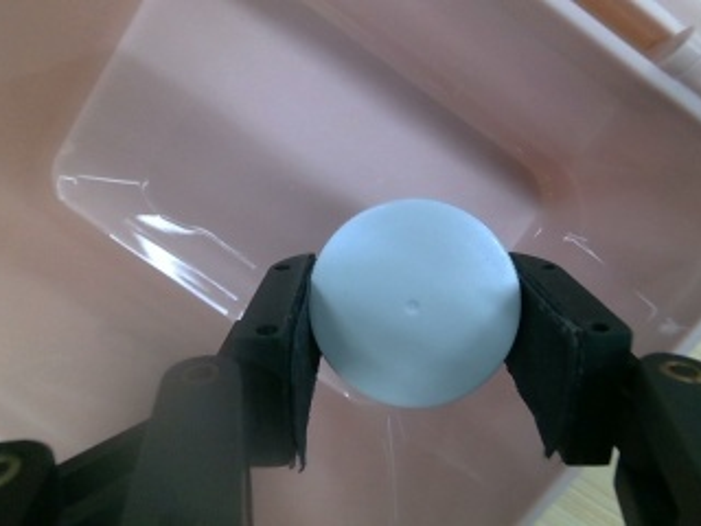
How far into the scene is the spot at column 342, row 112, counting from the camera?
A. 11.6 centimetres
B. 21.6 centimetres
B.
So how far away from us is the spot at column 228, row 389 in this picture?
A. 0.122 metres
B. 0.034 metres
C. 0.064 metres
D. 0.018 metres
C.
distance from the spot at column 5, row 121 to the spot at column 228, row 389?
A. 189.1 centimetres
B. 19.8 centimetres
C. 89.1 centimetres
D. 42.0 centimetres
B.
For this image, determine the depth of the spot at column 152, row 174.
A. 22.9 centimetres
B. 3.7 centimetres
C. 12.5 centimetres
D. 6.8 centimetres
A.
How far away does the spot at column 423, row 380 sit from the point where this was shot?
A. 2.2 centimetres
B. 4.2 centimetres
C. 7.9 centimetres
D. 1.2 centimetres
C.
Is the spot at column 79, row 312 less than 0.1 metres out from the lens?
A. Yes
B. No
B.
